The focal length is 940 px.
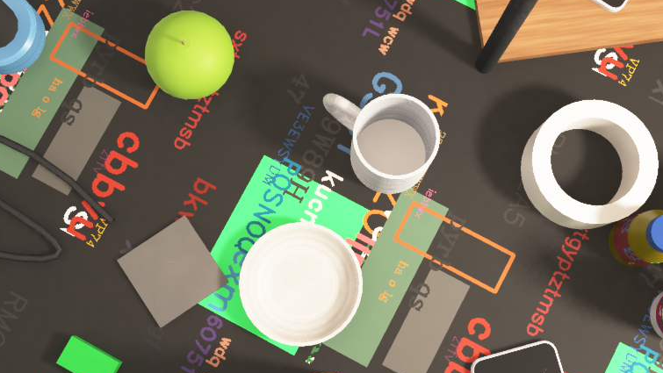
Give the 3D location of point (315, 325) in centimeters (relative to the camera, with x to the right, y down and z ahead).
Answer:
(-1.4, 12.1, 81.7)

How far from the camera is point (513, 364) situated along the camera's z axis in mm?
812

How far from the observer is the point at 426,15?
2.836 ft

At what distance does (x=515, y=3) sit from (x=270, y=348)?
1.187 feet

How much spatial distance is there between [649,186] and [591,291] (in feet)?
0.351

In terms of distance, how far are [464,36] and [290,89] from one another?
16.7cm

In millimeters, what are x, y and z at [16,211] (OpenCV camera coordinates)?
(-279, 23, 831)

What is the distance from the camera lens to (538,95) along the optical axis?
2.802 ft

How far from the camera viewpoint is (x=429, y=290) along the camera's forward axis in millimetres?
829

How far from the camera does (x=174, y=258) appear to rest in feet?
2.719

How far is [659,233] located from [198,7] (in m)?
0.450

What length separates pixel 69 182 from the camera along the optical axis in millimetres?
835

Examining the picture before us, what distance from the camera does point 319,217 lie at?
0.838 m

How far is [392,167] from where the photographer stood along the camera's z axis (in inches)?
33.08

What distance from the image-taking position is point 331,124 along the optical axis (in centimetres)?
85.0

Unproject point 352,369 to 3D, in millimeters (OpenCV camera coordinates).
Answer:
(18, 160, 819)
